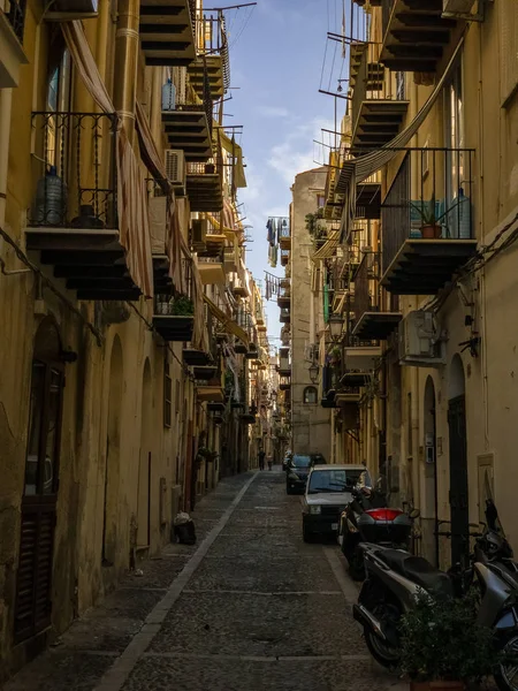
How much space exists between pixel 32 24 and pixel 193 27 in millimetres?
7247

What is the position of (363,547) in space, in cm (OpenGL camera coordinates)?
(109, -211, -914)

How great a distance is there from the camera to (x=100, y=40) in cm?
1062

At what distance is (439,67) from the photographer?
12.8 meters

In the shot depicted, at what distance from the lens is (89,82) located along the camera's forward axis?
8.63 m

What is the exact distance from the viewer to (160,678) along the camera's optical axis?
25.4ft

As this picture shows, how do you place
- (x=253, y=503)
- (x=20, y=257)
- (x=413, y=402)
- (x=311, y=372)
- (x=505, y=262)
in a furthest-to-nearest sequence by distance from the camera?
1. (x=311, y=372)
2. (x=253, y=503)
3. (x=413, y=402)
4. (x=505, y=262)
5. (x=20, y=257)

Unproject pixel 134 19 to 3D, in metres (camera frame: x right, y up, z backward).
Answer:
(-1.64, 4.29, -11.51)

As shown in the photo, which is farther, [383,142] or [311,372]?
[311,372]

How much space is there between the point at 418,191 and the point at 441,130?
4.46ft

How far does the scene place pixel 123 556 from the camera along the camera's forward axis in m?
13.4

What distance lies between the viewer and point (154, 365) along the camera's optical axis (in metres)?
17.3

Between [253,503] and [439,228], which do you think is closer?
[439,228]

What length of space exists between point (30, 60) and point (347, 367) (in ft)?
55.2

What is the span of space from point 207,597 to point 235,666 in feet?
13.2

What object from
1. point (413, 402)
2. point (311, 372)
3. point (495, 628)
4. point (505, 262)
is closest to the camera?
point (495, 628)

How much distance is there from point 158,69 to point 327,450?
3958cm

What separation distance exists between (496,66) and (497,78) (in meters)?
0.17

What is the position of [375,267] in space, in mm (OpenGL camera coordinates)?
(2662, 1771, -19953)

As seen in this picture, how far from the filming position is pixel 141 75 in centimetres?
1458

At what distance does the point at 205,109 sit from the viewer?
1762 cm

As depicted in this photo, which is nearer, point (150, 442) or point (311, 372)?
point (150, 442)

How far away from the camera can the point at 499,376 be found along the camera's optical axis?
31.3 feet
